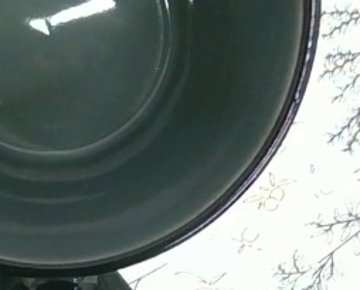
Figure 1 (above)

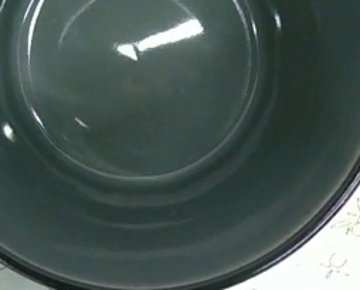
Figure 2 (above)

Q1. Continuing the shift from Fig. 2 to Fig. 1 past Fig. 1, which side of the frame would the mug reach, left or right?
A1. left

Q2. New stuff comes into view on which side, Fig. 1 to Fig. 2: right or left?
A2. left

